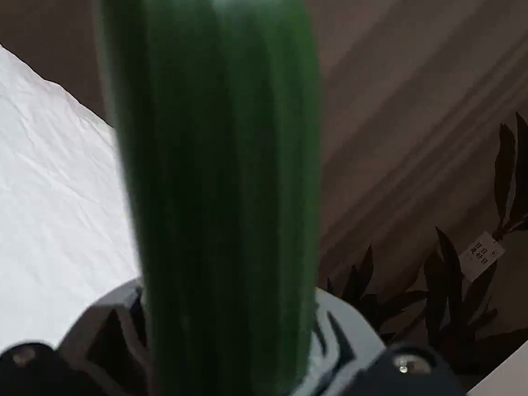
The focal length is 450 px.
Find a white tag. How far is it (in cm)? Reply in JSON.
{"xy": [482, 252], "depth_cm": 116.8}
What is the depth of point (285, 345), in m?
0.07
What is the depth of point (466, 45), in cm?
121.8
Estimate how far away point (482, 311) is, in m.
1.20
